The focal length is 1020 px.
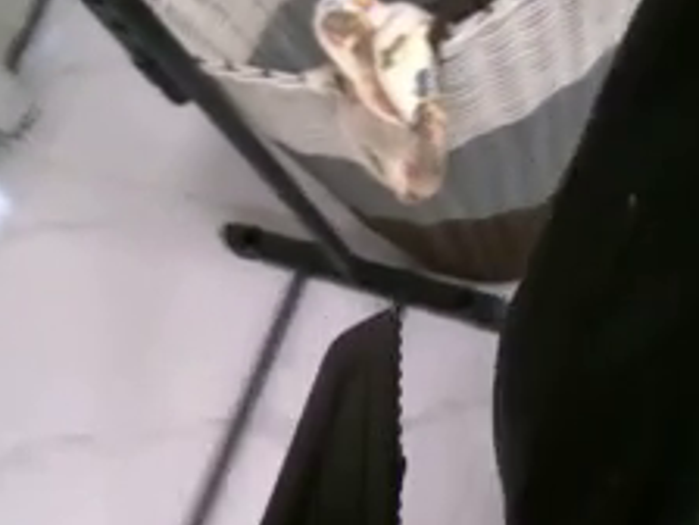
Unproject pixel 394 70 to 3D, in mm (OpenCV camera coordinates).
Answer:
(35, -141, 781)

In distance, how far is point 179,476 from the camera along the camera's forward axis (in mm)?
1271

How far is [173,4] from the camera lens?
99.8 cm

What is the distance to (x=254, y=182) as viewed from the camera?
141.8 cm

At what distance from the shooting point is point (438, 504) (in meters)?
1.145

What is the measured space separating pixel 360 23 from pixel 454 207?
1.067ft

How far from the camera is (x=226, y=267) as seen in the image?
1.380 meters

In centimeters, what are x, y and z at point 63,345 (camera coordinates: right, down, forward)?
(-39.5, 11.7, 141.4)

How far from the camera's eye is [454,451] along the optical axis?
1.166 metres

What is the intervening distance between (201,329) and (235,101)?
48.7 cm

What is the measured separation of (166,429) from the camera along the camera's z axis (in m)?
1.306

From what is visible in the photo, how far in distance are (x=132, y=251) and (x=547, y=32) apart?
0.765 meters

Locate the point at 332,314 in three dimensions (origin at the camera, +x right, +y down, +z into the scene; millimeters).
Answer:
(-20, 68, 1281)

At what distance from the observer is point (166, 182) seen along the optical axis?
1.471 m

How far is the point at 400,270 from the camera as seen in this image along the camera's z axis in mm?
1250
